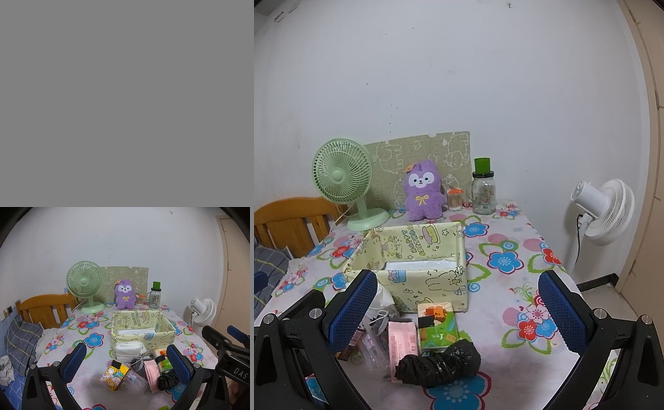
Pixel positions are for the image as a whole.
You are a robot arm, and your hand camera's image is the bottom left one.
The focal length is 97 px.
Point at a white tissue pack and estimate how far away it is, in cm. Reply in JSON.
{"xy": [129, 350], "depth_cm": 22.9}
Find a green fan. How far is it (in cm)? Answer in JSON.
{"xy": [85, 285], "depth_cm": 45.7}
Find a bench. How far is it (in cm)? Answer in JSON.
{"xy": [60, 298], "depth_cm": 64.8}
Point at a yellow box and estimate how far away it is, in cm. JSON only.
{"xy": [141, 330], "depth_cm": 40.9}
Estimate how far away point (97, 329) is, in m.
0.44
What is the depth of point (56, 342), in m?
0.33
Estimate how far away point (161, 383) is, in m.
0.17
